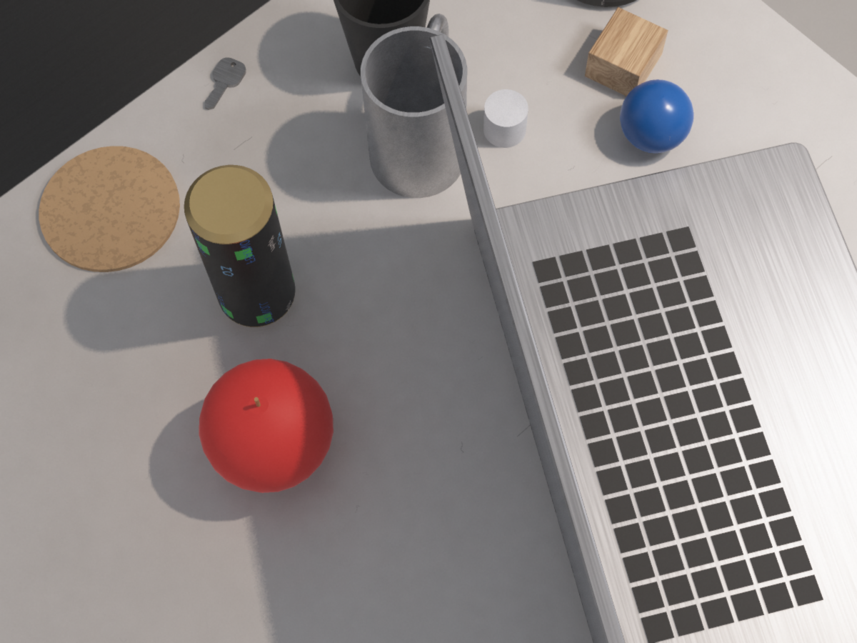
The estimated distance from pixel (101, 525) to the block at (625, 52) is 48.5 cm.
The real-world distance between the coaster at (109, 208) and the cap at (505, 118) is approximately 28.4 cm.
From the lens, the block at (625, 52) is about 94.4 cm away.
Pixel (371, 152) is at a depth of 91.5 cm.
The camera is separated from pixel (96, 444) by 86.7 cm.
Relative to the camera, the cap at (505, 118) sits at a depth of 92.7 cm.
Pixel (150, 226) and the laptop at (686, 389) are 38.4 cm apart.
